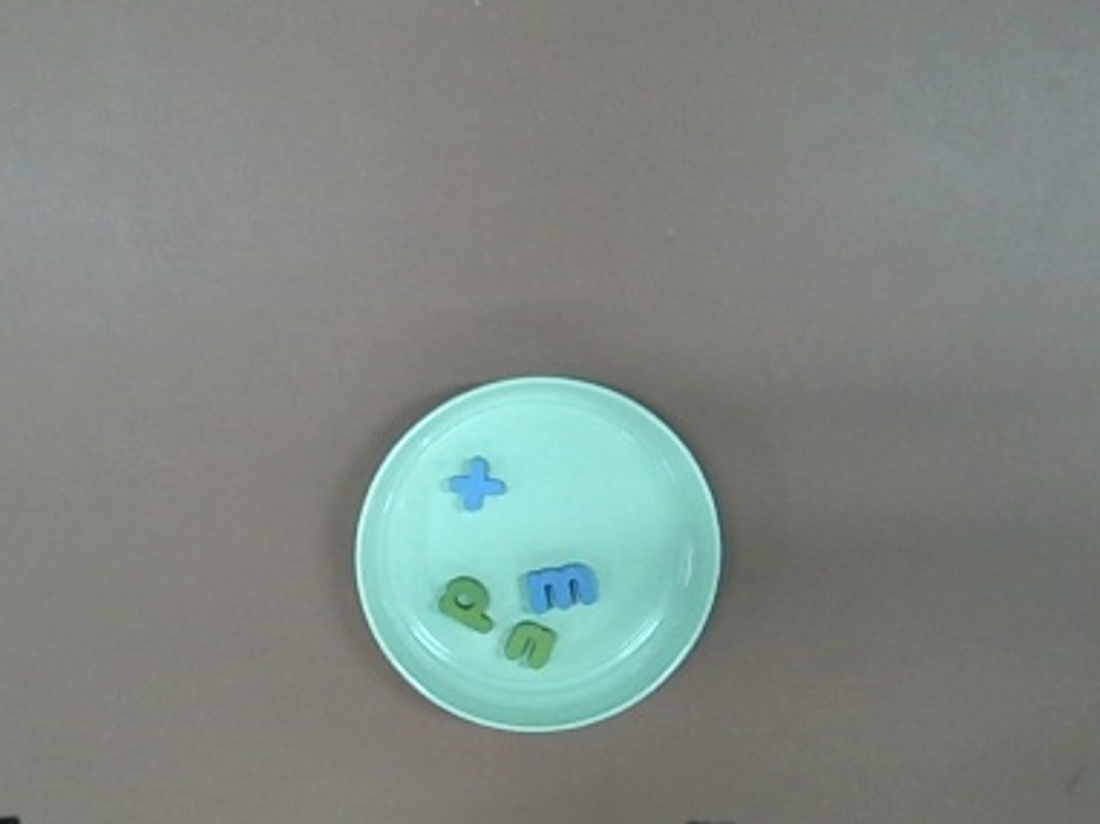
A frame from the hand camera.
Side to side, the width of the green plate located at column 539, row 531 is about 20cm.
